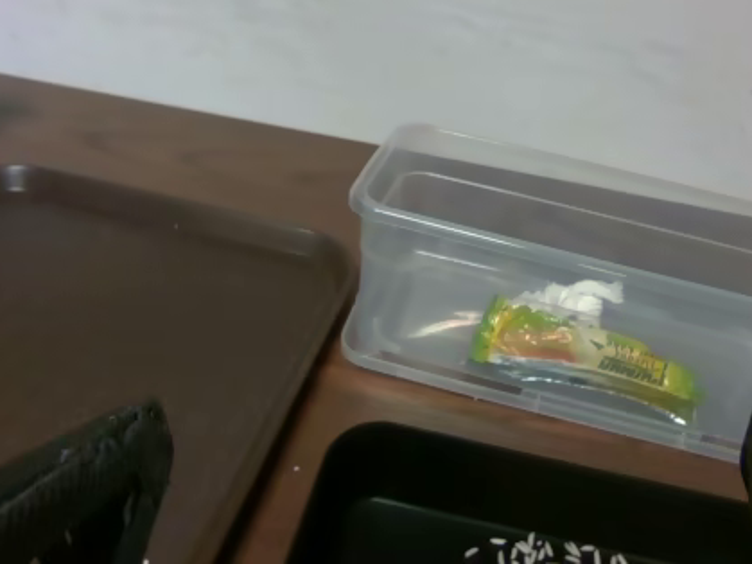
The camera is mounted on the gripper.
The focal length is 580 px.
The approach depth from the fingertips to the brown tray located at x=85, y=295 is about 0.223 m.
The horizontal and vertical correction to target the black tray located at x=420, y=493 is 0.013 m to the left and 0.144 m down.
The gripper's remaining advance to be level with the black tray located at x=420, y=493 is 0.120 m.
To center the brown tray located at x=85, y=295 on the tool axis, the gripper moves 0.216 m to the left and 0.101 m down.
